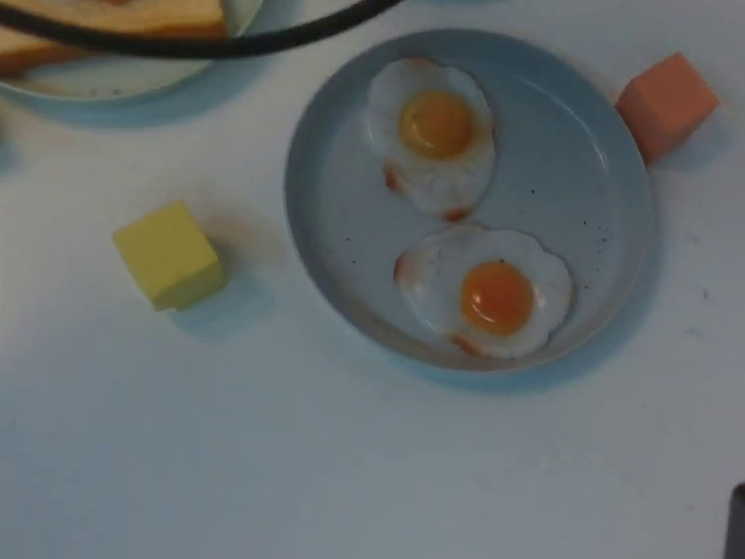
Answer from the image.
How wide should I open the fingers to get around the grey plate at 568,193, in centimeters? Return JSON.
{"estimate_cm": 19}

